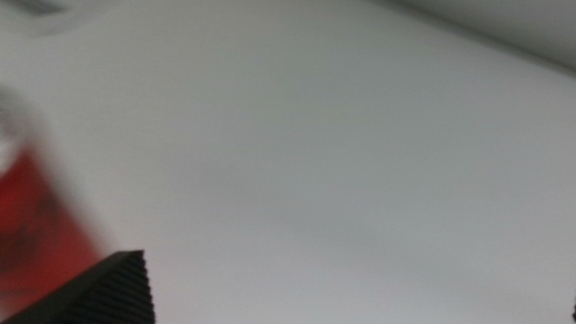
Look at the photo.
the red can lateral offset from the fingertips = 14.9 cm to the left
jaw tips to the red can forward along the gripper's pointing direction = 10.7 cm
